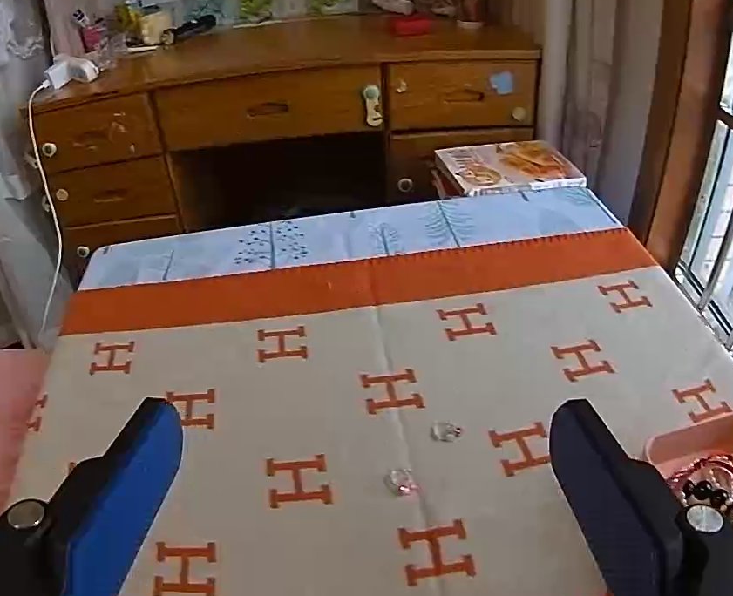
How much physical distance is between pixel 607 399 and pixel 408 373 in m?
0.174

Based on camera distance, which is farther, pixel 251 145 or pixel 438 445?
pixel 251 145

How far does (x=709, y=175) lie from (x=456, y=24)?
0.701 m

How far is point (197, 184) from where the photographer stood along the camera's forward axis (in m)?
1.271

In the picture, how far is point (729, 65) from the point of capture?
73.5 cm

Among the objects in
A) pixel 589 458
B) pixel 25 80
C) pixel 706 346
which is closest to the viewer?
pixel 589 458

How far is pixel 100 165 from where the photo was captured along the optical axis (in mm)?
1101

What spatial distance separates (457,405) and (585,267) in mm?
237

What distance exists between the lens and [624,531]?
3.07 inches

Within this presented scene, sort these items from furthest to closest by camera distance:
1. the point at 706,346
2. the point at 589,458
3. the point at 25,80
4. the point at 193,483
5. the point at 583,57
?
the point at 25,80, the point at 583,57, the point at 706,346, the point at 193,483, the point at 589,458

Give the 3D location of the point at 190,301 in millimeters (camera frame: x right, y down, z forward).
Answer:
(-187, 6, 550)

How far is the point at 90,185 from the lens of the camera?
113.1 centimetres

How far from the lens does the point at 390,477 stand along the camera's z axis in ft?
1.253

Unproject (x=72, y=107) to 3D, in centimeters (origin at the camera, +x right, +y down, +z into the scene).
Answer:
(-65.4, -41.4, 100.7)

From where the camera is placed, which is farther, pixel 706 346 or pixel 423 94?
pixel 423 94

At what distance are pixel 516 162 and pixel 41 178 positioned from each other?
105.2cm

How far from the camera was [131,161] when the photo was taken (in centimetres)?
111.0

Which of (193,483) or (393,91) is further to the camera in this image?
(393,91)

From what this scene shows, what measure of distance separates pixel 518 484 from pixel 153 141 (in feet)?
3.428

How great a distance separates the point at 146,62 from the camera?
44.92 inches

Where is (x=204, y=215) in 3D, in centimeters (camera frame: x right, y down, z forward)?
(-41.7, -20.9, 132.3)

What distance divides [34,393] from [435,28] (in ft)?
3.698

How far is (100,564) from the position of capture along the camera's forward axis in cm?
7.4
